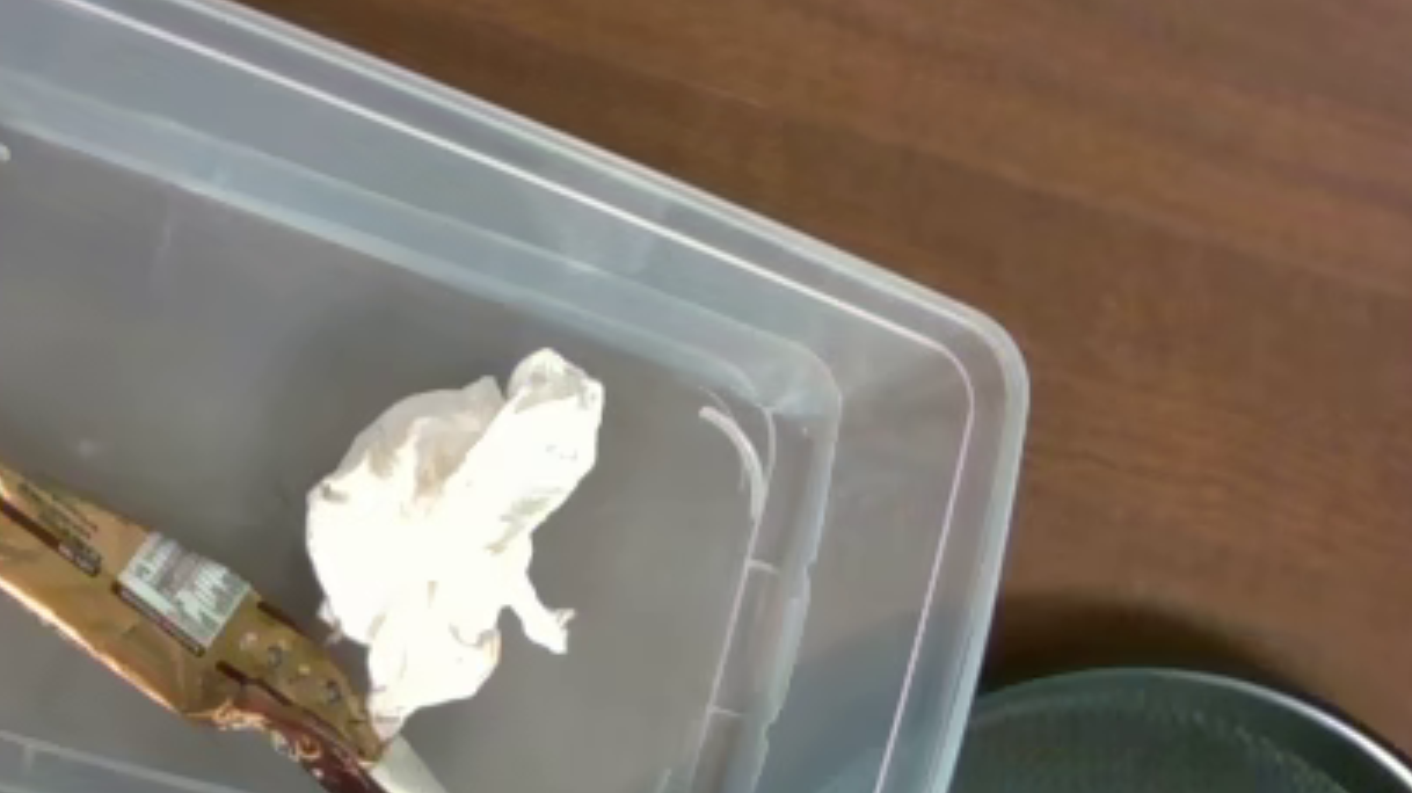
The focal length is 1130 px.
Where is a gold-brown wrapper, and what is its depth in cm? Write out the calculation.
Location: (147, 603)
Edge pixels: (116, 674), (195, 555)
Size in the image = √((195 − 116)² + (674 − 555)²) = 143 px
True size ≈ 3.7 cm
Depth = focal length × true size / size in the image = 1130 × 3.7 / 143 = 29.2 cm
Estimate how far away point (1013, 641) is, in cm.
38.2
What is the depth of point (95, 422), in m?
0.322
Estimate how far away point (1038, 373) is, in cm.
39.3
